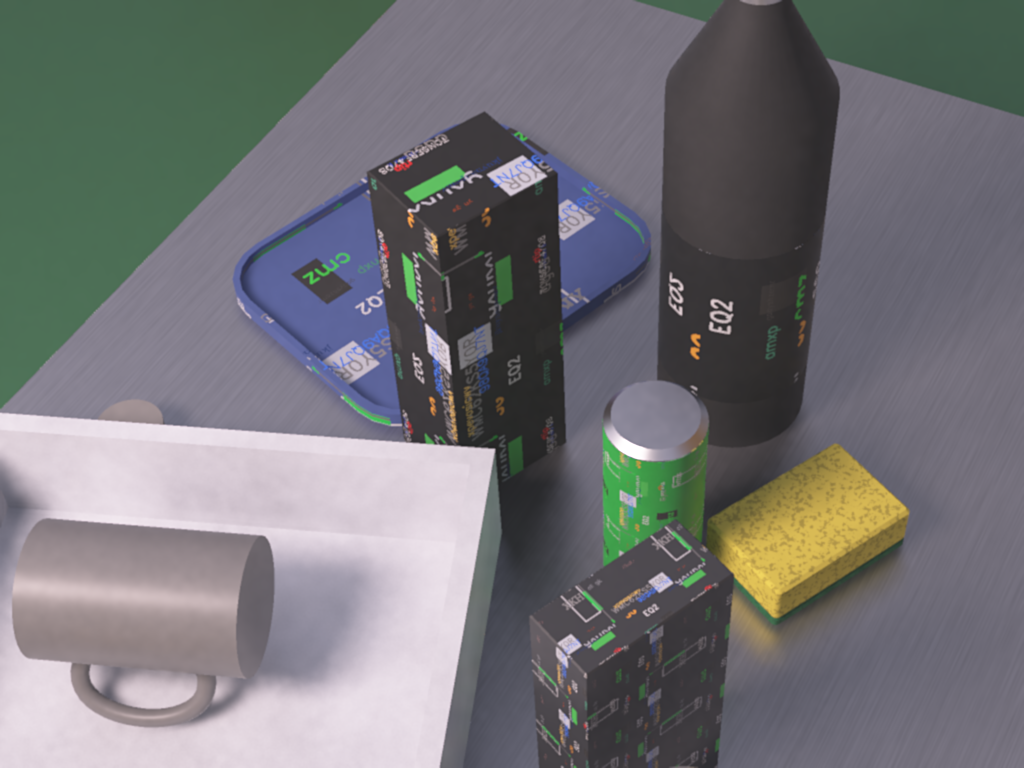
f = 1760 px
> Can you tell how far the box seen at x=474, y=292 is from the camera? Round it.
about 0.90 m
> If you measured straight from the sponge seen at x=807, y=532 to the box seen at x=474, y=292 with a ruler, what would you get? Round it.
about 0.23 m
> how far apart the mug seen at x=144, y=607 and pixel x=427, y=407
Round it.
about 0.20 m
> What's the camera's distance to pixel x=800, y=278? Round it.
about 0.94 m
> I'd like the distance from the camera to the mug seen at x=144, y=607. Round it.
about 0.86 m
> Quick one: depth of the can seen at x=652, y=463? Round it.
about 0.86 m
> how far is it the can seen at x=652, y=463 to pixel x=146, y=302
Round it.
about 0.42 m
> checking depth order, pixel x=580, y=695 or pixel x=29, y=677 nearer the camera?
pixel x=580, y=695
